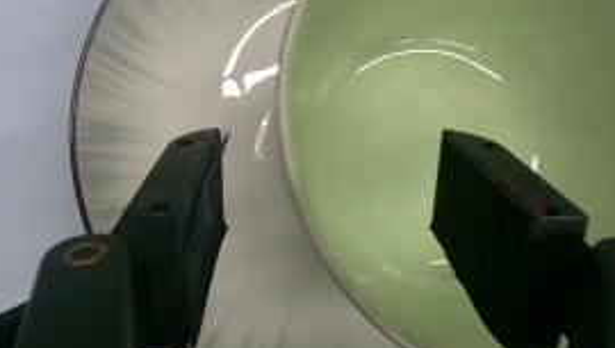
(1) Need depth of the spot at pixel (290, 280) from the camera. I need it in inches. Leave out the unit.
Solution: 6.6
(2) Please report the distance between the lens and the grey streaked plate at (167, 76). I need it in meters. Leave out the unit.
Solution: 0.162
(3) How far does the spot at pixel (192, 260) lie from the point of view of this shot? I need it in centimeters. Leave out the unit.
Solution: 7.8
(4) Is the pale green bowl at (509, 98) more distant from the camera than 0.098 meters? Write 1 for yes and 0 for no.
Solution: 1
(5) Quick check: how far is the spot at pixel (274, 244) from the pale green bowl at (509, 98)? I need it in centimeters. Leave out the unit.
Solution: 10.3
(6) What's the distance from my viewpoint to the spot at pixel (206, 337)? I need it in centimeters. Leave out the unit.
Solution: 14.6
